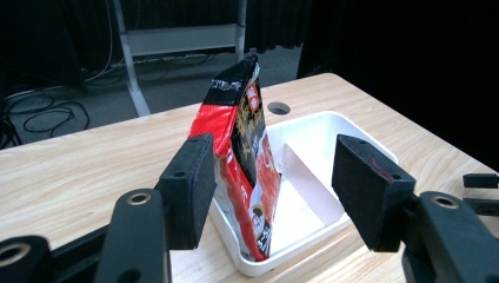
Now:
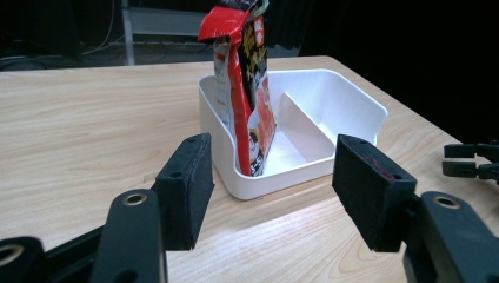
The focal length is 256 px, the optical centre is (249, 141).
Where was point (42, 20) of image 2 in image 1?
[45, 55]
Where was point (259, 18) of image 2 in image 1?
[251, 86]
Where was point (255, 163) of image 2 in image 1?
[262, 236]
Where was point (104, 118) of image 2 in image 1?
[106, 191]
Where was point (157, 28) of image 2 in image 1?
[155, 48]
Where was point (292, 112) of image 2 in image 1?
[296, 164]
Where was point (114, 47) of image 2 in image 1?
[117, 69]
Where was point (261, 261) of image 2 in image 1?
out of view
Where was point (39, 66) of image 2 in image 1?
[47, 99]
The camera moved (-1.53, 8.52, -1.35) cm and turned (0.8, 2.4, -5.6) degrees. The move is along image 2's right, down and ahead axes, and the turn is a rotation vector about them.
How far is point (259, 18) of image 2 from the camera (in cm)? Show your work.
Same point in image 1: (251, 86)
Lens distortion: small
With the camera's turn undone = (251, 86) rotated by (-0.8, -2.4, 5.6) degrees = (245, 90)
Disparity in y = 90 - 18 = 72 px
Pixels from centre = 90 - 141 = -51 px
Depth = (focal length * move down - pixels from centre * move ahead) / disparity = (256 * 8.52 - (-51) * (-1.35)) / 72 = (2181.12 - 68.85) / 72 = 2112.27 / 72 = 29.3 cm
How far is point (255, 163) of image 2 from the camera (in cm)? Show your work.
Same point in image 1: (262, 236)
Lens distortion: small
With the camera's turn undone = (262, 236) rotated by (-0.8, -2.4, 5.6) degrees = (242, 240)
Disparity in y = 240 - 163 = 77 px
Pixels from centre = 240 - 141 = 99 px
Depth = (focal length * move down - pixels from centre * move ahead) / disparity = (256 * 8.52 - 99 * (-1.35)) / 77 = (2181.12 - (-133.65)) / 77 = 2314.77 / 77 = 30.1 cm
